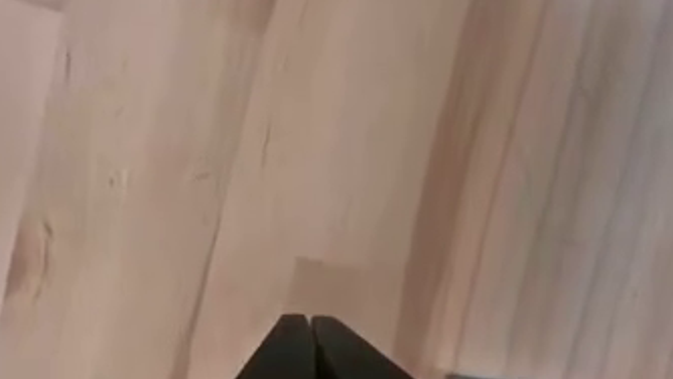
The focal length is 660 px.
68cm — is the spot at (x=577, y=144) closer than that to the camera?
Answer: Yep.
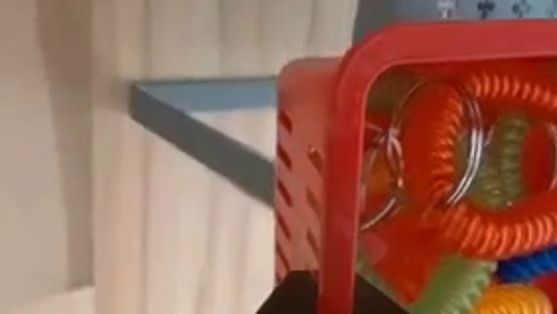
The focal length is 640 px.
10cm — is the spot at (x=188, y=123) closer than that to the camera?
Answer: Nope.
